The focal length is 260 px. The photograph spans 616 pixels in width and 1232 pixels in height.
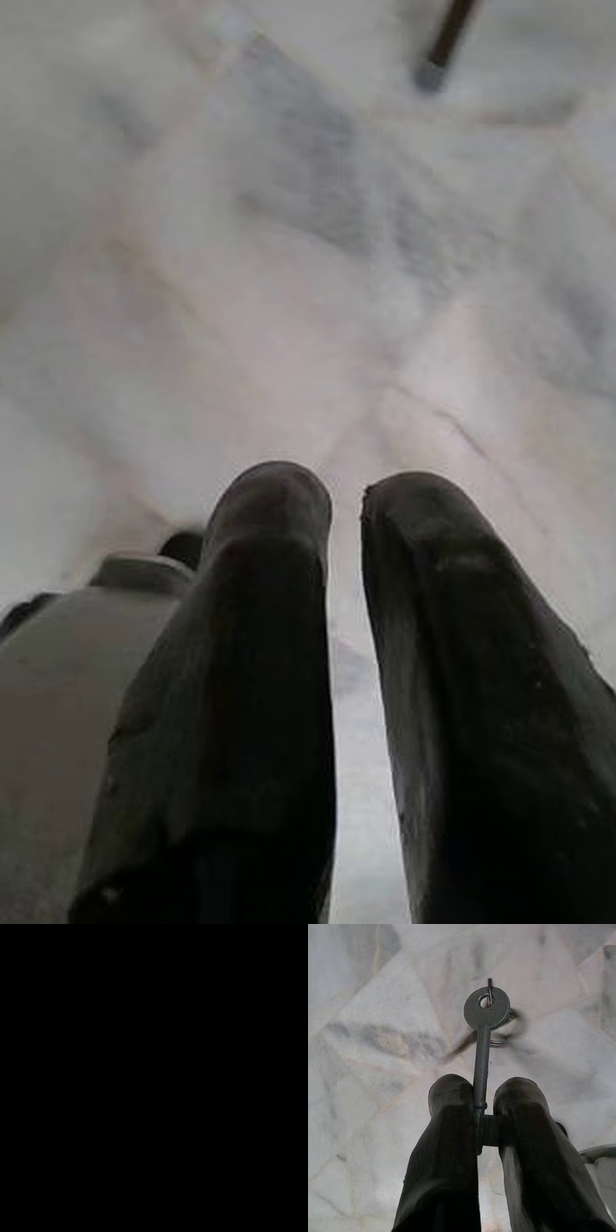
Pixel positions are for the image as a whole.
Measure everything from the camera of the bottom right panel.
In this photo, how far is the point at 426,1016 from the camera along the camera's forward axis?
2.395ft

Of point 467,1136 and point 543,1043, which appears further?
point 543,1043

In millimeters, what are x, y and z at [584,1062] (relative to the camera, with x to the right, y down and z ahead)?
(301, -39, 629)

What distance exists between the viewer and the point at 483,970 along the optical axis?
0.707 m

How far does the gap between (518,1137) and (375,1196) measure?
0.766 metres

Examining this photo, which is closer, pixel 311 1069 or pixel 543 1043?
pixel 543 1043

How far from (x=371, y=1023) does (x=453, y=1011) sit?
25.3cm

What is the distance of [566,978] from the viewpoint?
25.80 inches

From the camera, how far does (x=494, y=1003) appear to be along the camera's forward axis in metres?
0.100

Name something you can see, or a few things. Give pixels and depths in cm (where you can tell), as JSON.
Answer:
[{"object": "grey metal key", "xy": [486, 1010], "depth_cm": 9.9}, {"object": "blurred key ring", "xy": [508, 1029]}]

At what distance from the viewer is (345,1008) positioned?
31.63 inches

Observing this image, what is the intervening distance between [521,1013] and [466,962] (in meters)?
0.215

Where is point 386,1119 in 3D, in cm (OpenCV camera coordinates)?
(-21.1, 11.6, 72.9)

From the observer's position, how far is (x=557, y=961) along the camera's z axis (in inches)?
26.12

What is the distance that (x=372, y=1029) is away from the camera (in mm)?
769

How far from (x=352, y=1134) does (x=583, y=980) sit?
29.58 inches

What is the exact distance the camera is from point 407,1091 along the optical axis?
0.721 meters

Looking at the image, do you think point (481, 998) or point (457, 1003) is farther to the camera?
point (457, 1003)
